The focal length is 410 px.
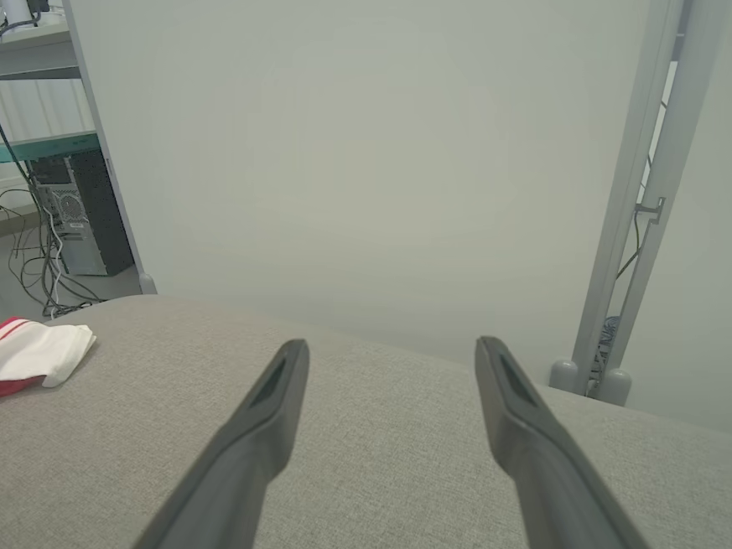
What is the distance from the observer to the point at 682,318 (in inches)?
21.23

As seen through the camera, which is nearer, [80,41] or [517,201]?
[517,201]

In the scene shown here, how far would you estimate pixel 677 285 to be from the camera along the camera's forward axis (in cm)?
53.0

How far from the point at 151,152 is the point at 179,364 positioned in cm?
61.2

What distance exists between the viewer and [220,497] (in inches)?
2.45

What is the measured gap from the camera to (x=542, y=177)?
1.851ft

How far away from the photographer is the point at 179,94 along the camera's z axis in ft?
2.59

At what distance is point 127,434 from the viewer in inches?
12.81

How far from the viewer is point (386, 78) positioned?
616mm

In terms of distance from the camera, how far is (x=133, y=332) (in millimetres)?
503

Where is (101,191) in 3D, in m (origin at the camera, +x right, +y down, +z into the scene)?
(-1.019, -0.318, 1.669)

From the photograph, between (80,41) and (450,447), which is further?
(80,41)

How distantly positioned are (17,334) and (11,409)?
0.09m

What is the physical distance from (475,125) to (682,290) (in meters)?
0.36

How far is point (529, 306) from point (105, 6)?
2.967 ft

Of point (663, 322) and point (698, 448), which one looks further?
point (663, 322)

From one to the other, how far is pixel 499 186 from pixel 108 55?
0.77 metres

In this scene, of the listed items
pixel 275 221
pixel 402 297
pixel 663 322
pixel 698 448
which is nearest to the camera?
pixel 698 448

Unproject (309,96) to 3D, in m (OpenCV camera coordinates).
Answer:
(-0.087, -0.277, 0.679)

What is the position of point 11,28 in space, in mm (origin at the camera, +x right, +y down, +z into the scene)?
(-805, -560, 989)

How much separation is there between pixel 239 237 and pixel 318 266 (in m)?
0.18

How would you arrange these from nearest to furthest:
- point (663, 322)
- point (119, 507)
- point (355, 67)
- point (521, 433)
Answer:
point (521, 433), point (119, 507), point (663, 322), point (355, 67)

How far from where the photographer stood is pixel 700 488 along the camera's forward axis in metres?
0.26
